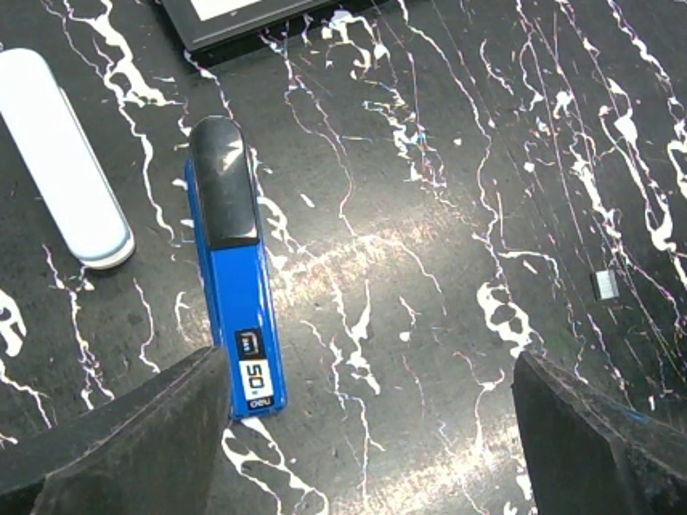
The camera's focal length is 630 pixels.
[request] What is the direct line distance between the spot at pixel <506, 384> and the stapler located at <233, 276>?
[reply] 17.2 centimeters
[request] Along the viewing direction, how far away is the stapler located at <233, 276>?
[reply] 30.3 centimeters
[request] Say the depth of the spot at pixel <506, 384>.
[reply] 36.2 centimeters
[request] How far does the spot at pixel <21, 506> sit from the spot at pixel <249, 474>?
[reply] 28.0 centimeters
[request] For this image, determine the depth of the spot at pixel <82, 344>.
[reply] 32.8 centimeters
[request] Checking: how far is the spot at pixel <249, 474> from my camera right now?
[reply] 32.8 centimeters
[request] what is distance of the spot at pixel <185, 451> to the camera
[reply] 11.5 centimeters
